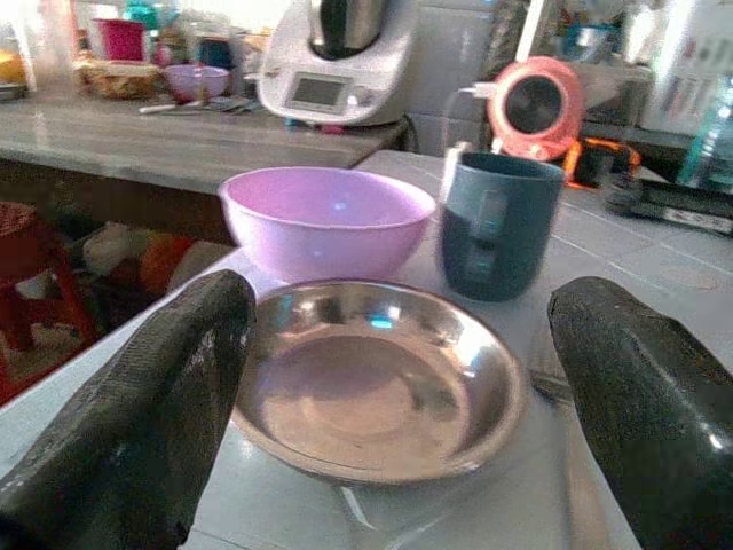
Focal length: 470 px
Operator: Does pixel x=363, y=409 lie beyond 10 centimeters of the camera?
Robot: yep
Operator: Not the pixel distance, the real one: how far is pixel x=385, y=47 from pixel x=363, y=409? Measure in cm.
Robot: Best guess: 80.4 centimeters.
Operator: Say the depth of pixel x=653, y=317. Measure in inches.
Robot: Estimated at 2.9 inches.
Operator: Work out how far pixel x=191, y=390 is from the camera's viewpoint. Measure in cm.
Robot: 6.8 centimeters or so.
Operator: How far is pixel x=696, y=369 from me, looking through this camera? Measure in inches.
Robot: It's 2.5 inches away.
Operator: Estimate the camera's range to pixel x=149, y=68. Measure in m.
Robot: 0.985 meters from the camera.
